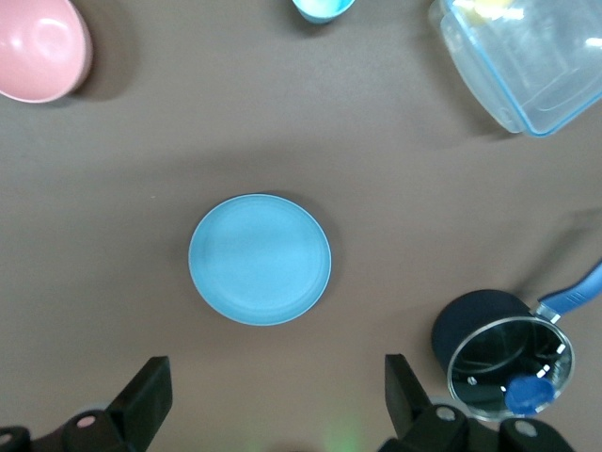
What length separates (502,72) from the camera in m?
0.41

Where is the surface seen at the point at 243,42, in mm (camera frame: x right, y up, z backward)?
(-74, 227, -446)

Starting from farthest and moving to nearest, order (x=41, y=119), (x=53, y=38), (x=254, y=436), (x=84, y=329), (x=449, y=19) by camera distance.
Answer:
(x=254, y=436) > (x=84, y=329) > (x=41, y=119) > (x=53, y=38) > (x=449, y=19)

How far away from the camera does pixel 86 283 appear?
55.1cm

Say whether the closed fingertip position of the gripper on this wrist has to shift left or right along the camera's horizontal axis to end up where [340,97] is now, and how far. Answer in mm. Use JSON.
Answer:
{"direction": "right", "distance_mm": 58}

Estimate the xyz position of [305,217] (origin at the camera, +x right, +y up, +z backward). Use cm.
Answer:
(0.3, 1.3, -51.4)

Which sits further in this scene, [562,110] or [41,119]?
[41,119]

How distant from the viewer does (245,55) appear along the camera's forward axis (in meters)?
0.45

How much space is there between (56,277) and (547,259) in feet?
2.42

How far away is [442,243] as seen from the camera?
20.80 inches

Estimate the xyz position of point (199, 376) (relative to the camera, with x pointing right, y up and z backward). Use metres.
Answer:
(-0.172, -0.248, -0.603)

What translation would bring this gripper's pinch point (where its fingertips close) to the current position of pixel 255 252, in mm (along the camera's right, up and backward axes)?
(-59, 23, -368)

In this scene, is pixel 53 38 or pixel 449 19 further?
pixel 53 38

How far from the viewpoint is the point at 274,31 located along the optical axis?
1.450 feet

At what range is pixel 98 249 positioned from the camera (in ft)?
1.75

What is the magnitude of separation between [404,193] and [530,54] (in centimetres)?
21.4

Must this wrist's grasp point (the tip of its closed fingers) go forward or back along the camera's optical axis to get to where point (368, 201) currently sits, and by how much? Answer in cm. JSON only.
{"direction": "forward", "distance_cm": 34.5}

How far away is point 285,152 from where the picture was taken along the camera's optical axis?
48.8 centimetres

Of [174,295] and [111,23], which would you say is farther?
[174,295]

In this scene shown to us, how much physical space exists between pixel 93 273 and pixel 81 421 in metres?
0.51

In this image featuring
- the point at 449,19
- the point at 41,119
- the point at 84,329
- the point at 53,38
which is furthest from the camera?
the point at 84,329

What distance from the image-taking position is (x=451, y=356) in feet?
1.67

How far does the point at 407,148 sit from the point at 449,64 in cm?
11.3

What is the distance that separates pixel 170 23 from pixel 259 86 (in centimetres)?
12.8

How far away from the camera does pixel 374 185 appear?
502mm

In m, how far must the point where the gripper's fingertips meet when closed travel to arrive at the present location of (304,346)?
0.44

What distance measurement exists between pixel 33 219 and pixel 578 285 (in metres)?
0.74
